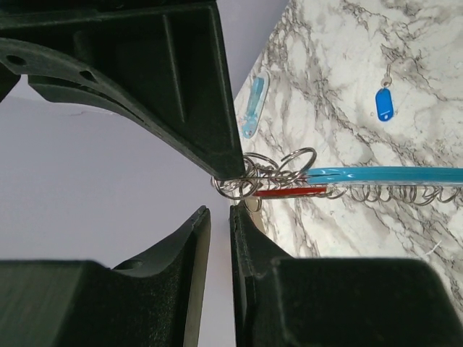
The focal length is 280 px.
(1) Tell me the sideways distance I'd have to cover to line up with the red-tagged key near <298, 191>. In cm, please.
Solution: Best guess: 3.9 cm right.
